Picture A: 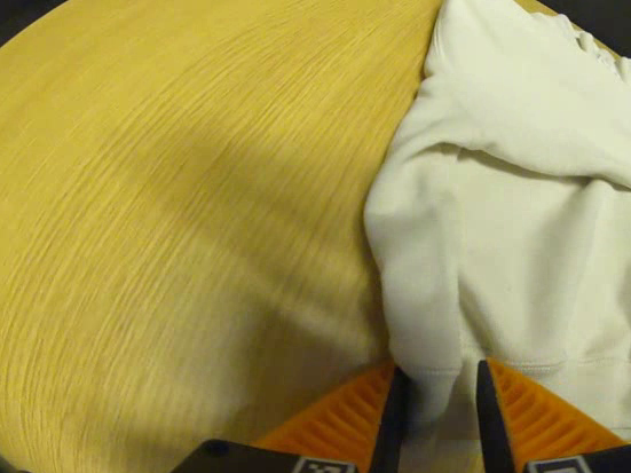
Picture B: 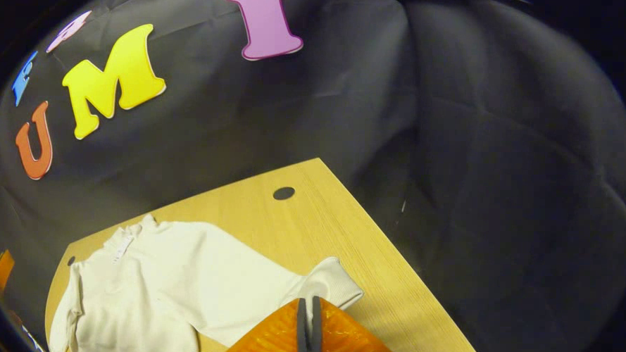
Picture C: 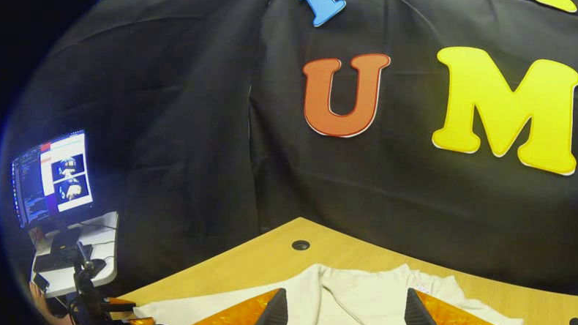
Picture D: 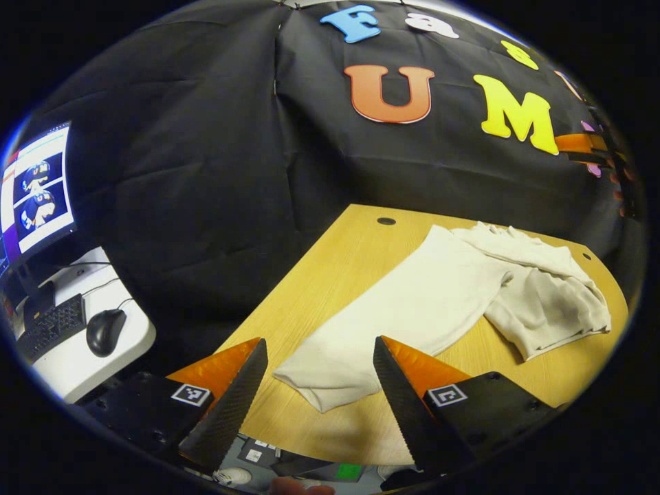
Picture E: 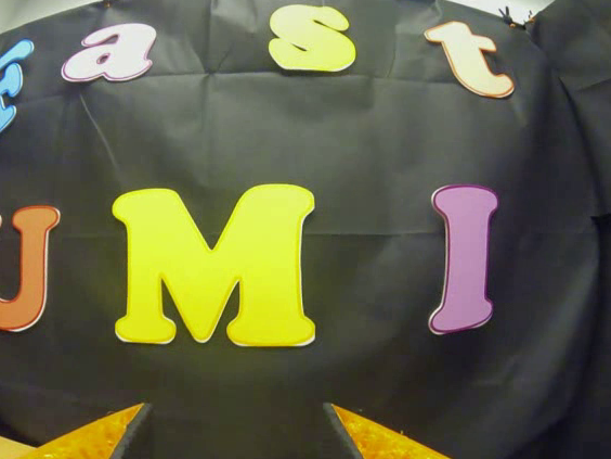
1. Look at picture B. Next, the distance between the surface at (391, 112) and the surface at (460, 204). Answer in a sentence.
My estimate is 38.2 cm.
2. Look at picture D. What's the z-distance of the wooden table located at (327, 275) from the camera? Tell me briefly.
Somewhere near 34.4 cm.
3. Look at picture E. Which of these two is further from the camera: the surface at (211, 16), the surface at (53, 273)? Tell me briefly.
The surface at (211, 16).
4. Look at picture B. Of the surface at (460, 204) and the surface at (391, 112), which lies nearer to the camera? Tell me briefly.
Looks like the surface at (460, 204).
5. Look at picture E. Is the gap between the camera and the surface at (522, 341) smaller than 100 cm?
Yes.
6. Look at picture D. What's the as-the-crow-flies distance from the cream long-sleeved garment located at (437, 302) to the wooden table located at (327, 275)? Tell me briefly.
Approximately 17.4 cm.
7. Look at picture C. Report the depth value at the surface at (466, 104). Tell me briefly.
Depth: 41.8 cm.
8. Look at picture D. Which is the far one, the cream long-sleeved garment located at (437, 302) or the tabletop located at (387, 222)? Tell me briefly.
Looks like the tabletop.
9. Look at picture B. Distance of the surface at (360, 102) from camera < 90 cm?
Yes.
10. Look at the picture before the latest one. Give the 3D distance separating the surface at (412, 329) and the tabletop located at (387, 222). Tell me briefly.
Looks like 39.5 cm.
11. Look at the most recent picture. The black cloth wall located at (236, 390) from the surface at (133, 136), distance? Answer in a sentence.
That's roughly 55.3 cm.
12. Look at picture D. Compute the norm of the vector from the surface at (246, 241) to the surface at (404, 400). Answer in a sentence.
The distance is about 71.5 cm.
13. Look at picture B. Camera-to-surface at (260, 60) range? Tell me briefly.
Maybe 51.8 cm.
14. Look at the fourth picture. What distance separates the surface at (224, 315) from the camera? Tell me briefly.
About 71.9 cm from the camera.
